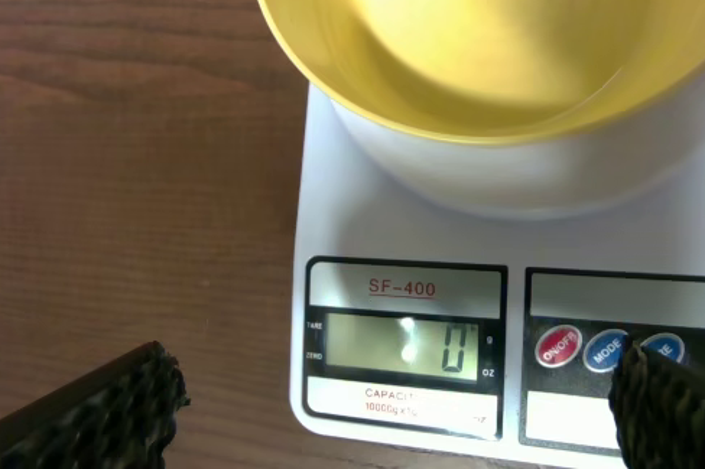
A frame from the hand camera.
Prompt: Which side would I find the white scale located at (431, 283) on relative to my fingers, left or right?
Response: Right, as far as I can tell.

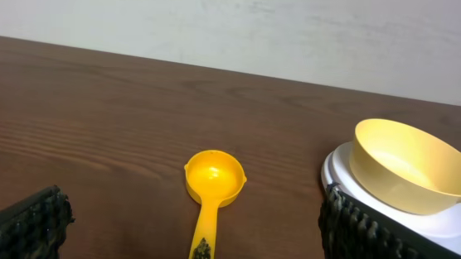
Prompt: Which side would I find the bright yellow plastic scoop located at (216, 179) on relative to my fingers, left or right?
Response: Right, as far as I can tell.

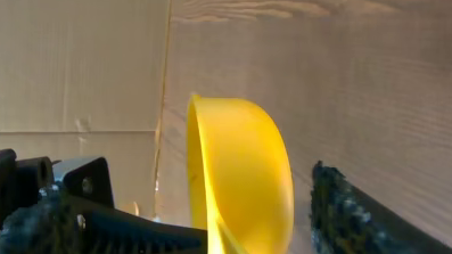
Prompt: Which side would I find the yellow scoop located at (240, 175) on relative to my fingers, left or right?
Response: Right, as far as I can tell.

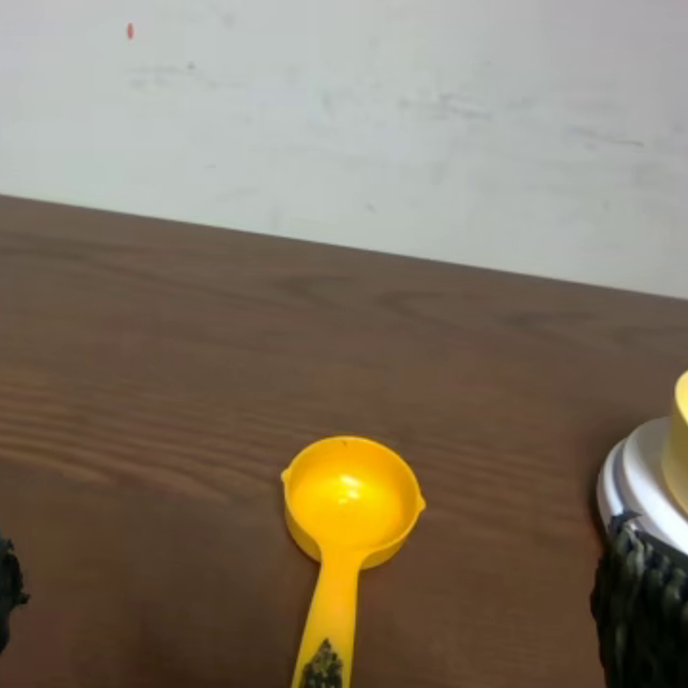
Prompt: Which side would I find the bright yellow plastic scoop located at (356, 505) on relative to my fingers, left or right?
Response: Right, as far as I can tell.

